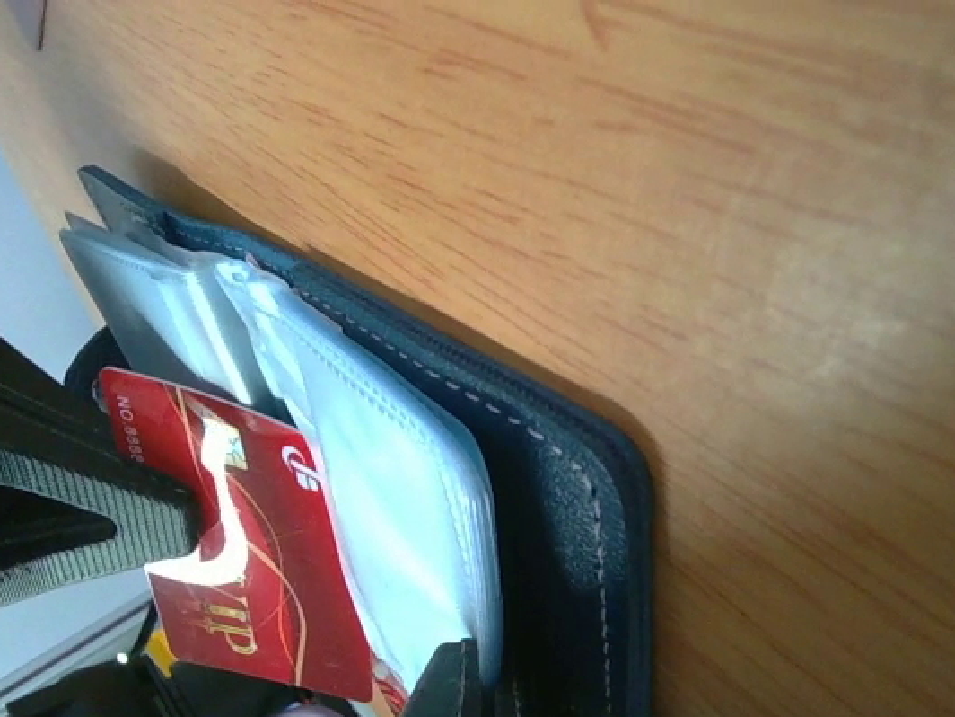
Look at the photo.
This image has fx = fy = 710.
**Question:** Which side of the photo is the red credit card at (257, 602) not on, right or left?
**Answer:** right

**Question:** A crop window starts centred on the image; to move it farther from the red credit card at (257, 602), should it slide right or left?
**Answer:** right

